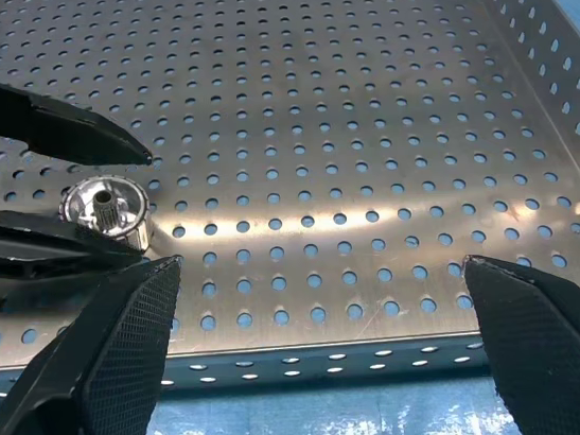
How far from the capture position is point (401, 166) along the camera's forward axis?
0.747 ft

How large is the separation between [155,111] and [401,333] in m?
0.188

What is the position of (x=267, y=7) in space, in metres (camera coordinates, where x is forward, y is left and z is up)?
(0.313, 0.017, 0.157)

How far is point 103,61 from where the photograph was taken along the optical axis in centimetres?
28.7

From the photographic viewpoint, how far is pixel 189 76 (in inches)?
10.66

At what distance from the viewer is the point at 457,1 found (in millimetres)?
316

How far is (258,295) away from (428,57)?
20.0cm

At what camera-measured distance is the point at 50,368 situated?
0.195 ft

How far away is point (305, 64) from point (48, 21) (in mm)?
211

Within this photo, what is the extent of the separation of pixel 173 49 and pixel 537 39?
0.240 meters

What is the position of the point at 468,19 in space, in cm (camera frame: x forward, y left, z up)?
(30.4, -12.8, 14.2)

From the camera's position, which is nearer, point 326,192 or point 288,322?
point 288,322

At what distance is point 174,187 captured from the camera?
21.7cm

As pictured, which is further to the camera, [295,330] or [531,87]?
[531,87]

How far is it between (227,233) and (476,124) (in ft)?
0.519

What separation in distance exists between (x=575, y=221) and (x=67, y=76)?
316 millimetres

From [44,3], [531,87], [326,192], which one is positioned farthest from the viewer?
[44,3]

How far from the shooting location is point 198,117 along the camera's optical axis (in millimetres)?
248

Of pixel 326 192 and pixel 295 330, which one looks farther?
pixel 326 192

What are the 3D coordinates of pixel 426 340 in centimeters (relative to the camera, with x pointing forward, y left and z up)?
(17.3, -5.6, -5.0)

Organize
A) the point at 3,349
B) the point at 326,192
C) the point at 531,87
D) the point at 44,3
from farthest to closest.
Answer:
the point at 44,3 > the point at 531,87 > the point at 326,192 > the point at 3,349

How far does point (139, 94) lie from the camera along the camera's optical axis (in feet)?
0.859

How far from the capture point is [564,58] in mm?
253
